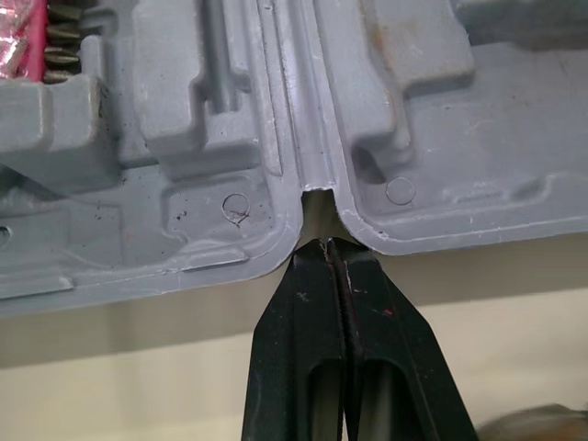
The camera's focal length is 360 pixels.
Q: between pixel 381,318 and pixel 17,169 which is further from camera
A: Pixel 17,169, it's more distant.
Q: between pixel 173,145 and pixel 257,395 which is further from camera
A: Pixel 173,145, it's more distant.
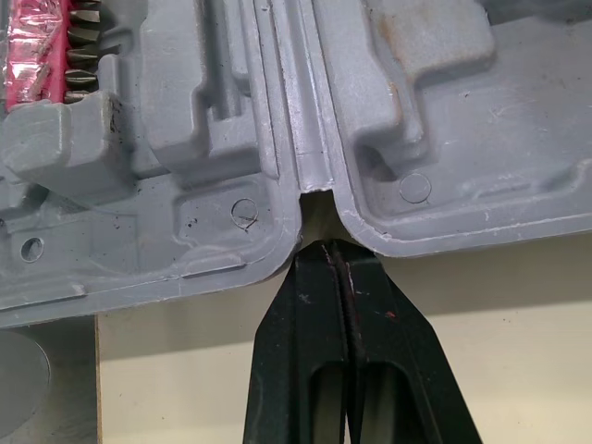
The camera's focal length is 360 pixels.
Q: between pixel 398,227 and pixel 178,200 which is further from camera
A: Pixel 178,200, it's more distant.
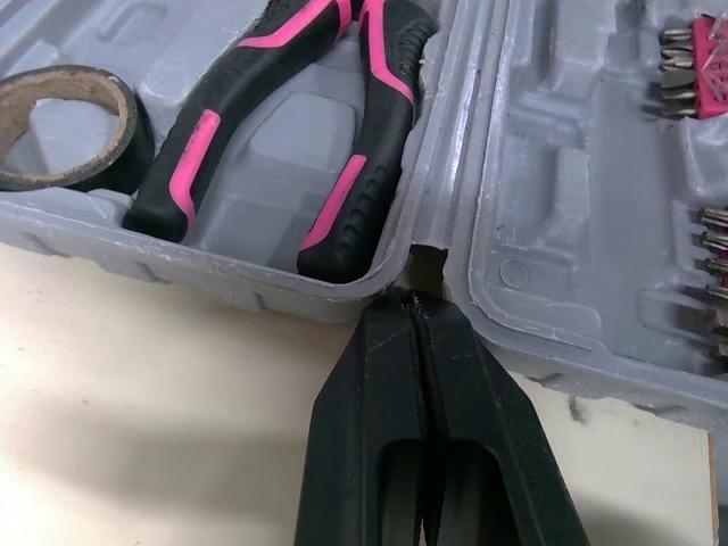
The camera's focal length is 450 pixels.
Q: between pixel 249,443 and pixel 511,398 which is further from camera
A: Pixel 249,443, it's more distant.
